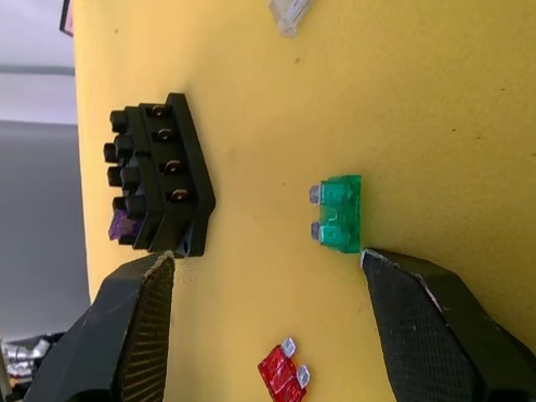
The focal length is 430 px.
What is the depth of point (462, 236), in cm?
8.2
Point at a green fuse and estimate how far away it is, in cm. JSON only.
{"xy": [338, 194], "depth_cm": 10.3}
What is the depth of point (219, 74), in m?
0.17
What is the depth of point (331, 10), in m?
0.11
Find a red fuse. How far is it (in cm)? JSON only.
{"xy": [286, 380], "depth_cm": 12.9}
